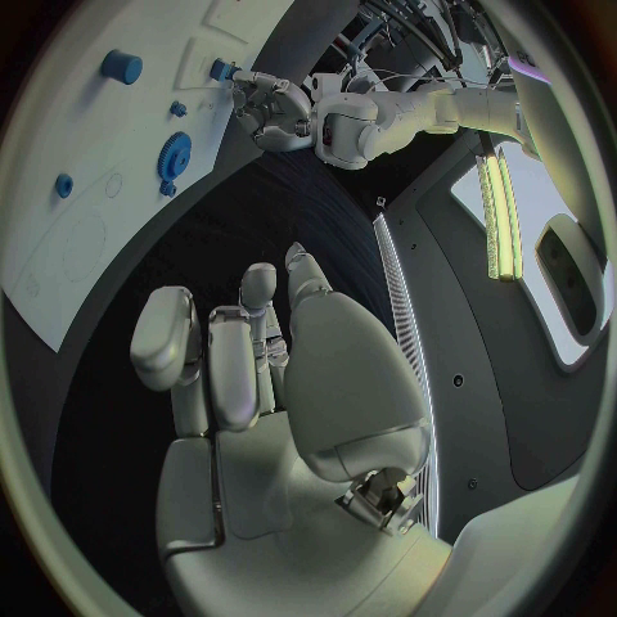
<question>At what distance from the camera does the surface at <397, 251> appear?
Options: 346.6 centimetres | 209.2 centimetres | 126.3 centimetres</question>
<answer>209.2 centimetres</answer>
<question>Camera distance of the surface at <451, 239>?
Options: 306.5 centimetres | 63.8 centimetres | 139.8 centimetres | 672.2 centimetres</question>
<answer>139.8 centimetres</answer>
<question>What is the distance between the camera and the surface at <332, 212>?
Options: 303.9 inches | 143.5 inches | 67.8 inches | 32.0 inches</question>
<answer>67.8 inches</answer>
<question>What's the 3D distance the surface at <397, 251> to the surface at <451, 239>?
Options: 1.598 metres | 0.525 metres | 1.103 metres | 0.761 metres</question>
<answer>0.761 metres</answer>
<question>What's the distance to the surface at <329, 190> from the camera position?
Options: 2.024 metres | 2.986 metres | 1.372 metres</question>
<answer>2.024 metres</answer>
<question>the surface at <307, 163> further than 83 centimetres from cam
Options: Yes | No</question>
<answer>Yes</answer>
